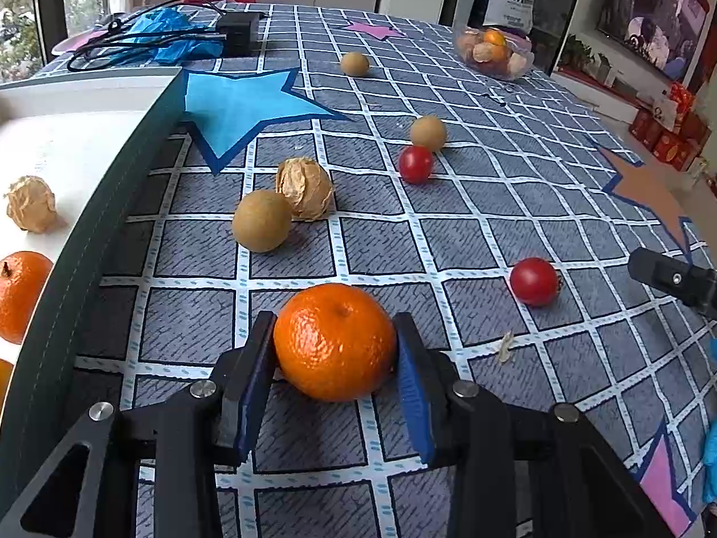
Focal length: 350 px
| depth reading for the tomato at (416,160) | 19.4 centimeters |
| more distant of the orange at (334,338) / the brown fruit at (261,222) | the brown fruit |
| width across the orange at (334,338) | 3.6 centimeters |
